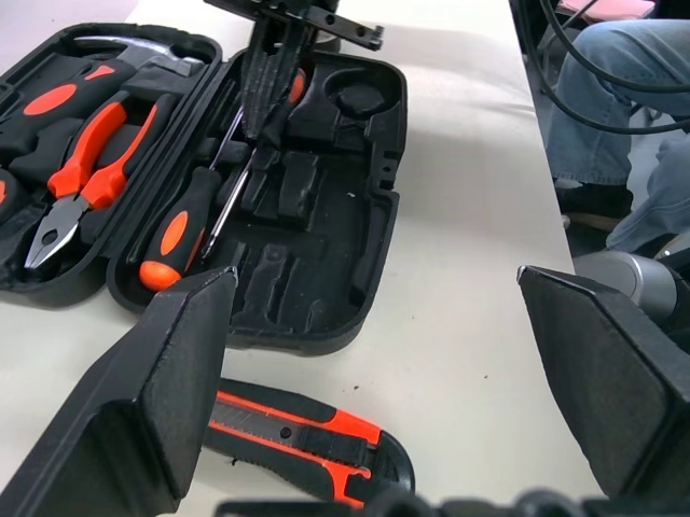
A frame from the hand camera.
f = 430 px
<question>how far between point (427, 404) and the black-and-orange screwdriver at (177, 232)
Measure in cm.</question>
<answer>roughly 16.0 cm</answer>
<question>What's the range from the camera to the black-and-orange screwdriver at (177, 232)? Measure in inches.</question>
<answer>The camera is 9.2 in from the black-and-orange screwdriver at (177, 232).</answer>
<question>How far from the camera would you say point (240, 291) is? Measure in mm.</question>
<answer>224 mm or so.</answer>
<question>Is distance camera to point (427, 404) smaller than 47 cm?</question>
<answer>Yes</answer>
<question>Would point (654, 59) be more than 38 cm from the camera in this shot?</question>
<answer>Yes</answer>
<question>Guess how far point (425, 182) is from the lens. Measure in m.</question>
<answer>About 0.292 m.</answer>
